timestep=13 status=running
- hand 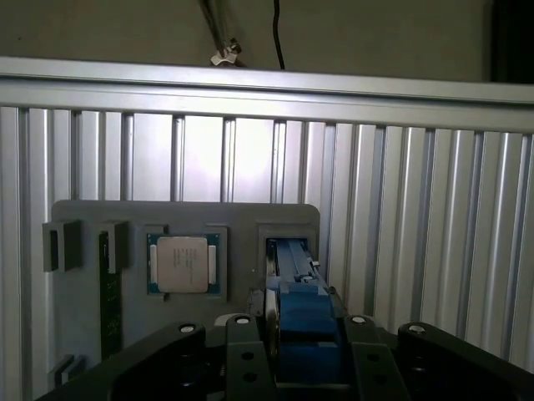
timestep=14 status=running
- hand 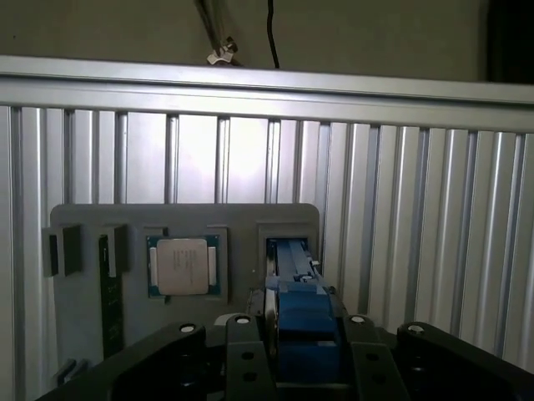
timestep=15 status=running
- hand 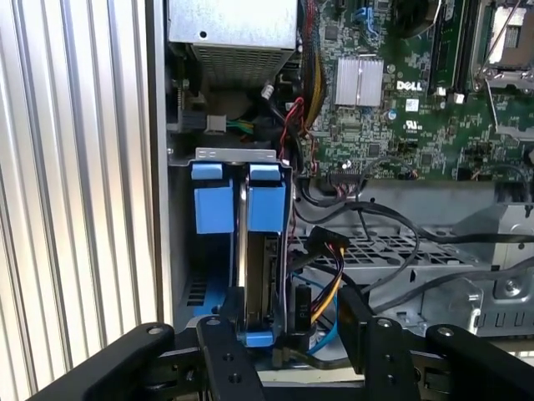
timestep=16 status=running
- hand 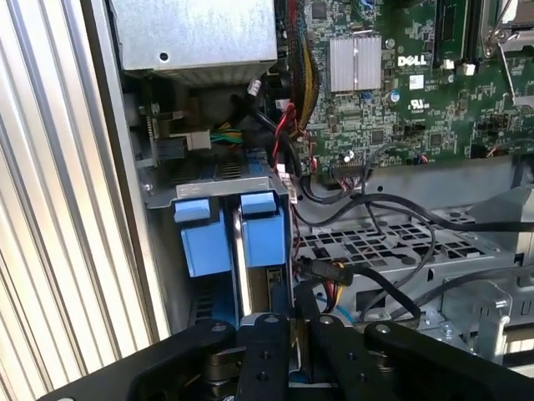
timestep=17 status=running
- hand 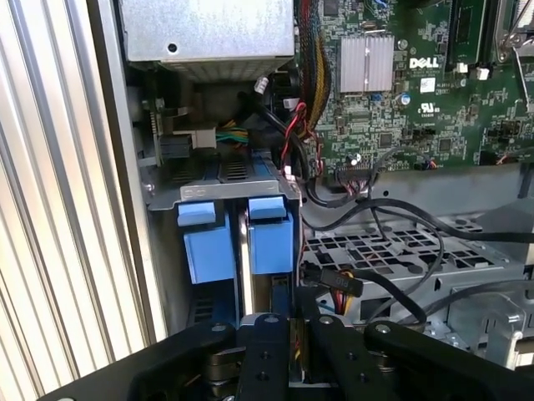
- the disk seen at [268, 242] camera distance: 15.9 cm
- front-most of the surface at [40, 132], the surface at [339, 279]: the surface at [339, 279]
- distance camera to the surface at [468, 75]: 26.8 cm
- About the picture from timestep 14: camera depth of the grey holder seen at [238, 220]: 25.2 cm
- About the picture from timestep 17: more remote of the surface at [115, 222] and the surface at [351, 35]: the surface at [115, 222]
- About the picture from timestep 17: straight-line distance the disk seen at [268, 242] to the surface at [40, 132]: 24.4 cm
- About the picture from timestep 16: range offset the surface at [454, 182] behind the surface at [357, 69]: 6.2 cm
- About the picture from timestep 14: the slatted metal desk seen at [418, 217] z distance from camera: 26.7 cm
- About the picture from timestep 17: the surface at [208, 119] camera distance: 27.3 cm
